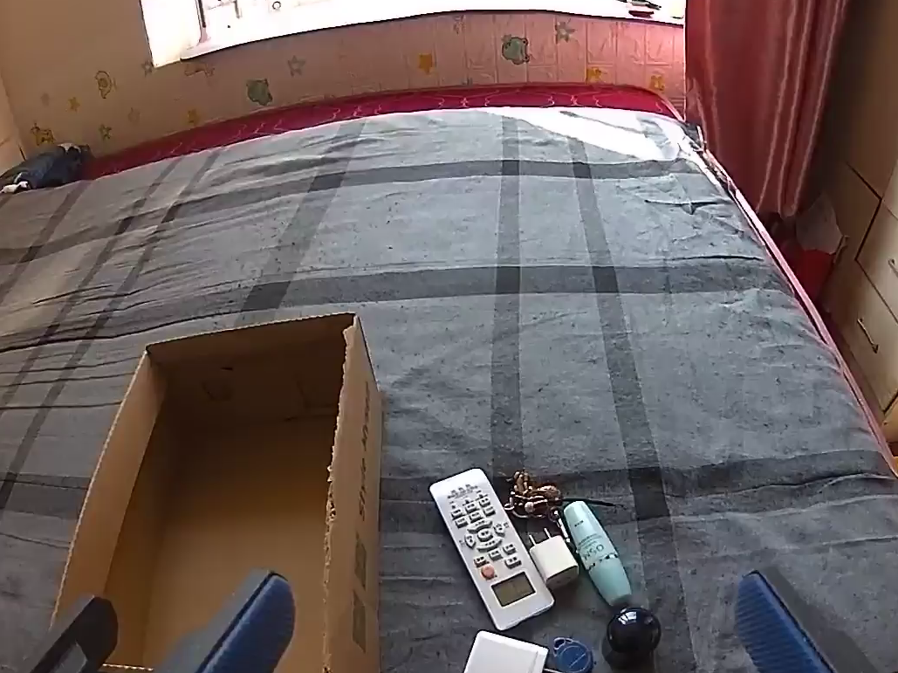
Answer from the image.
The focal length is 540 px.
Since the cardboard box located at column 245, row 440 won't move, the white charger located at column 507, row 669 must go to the left in the image to meet it.
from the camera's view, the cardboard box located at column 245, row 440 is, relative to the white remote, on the left.
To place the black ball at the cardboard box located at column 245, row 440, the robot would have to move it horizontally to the left in the image.
